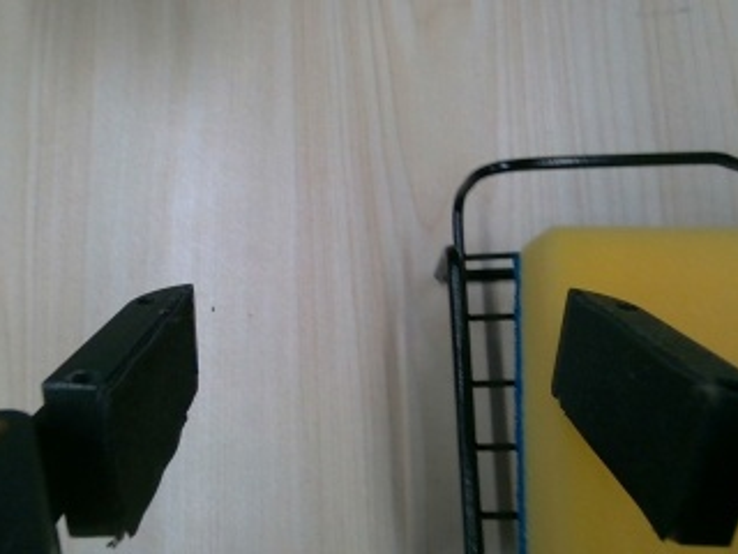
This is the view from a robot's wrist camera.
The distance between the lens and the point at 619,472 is 3.2 inches.
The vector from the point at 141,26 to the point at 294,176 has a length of 3.6 inches.
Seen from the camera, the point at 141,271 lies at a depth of 7.2 inches.
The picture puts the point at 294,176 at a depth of 7.3 inches.
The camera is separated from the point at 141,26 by 7.8 inches.
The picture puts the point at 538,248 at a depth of 4.8 inches.
